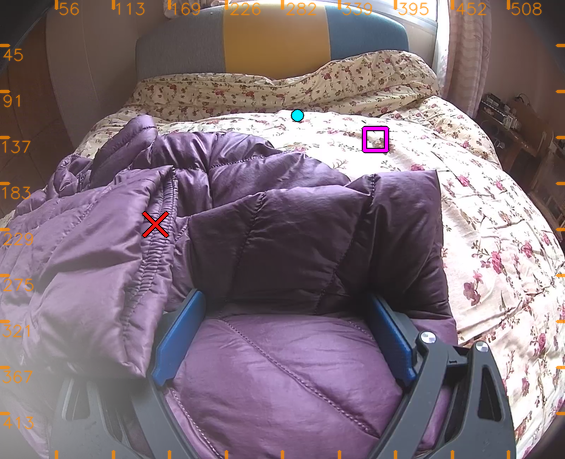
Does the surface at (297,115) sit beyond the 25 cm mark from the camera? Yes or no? Yes
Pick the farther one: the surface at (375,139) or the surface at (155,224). surface at (375,139)
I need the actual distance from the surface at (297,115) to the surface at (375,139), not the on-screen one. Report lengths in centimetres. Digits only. 29.6
